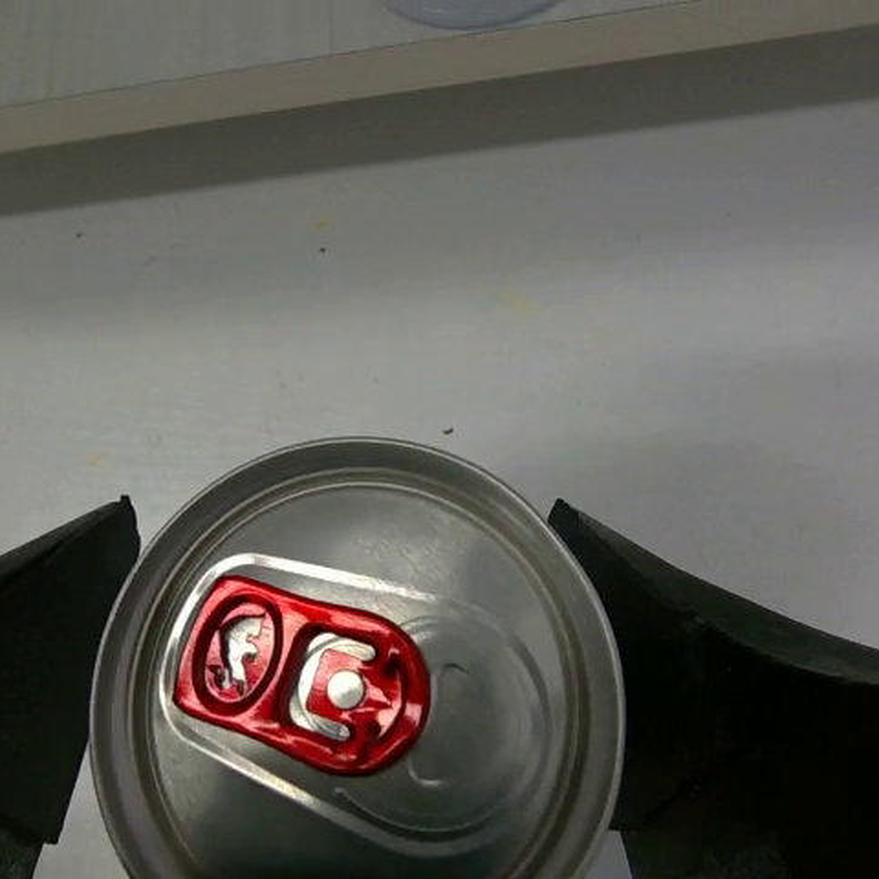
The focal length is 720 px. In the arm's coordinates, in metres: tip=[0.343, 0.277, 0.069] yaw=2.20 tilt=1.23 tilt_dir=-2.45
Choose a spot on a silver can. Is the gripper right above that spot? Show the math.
Silver can: at (359, 678)
Going straight down, the gripper lands at: (382, 572)
Error right in the image ≈ 0.016 m, ignoring height (the point only appears left of the landing spot because of the viewpoint)
Error up in the image ≈ -0.032 m
Image right, in the arm's axes = (cos(yaw), sin(yaw)) = (cos(2.20), sin(2.20)) = (-0.589, 0.808)
Image up, in the arm's axes = (-sin(yaw), cos(yaw)) = (-0.808, -0.589)
Move = error right × image right + error up × image up = 0.016 × (-0.589, 0.808) + (-0.032) × (-0.808, -0.589) = (0.016, 0.032) m
New position = tip + move = (0.343, 0.277) + (0.016, 0.032) = (0.359, 0.309) m
Length of the move = √(0.016² + 0.032²) = 0.036 m
Lined up (within 0.02 m)? 0.036 ≥ 0.02, so no
